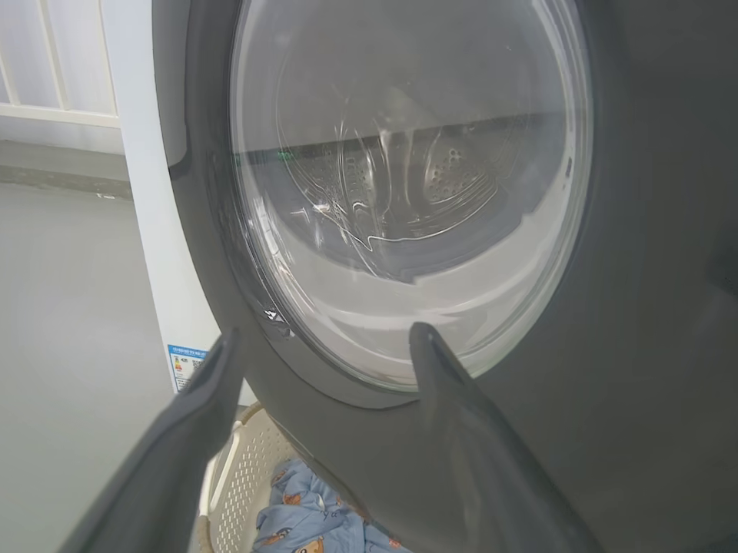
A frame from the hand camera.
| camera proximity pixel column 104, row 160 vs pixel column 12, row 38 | Pixel column 12, row 38 |
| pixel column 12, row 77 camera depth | 1054 mm |
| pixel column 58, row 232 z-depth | 1006 mm |
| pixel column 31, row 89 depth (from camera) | 1077 mm |
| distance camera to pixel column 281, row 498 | 468 mm |
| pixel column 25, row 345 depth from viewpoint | 645 mm |
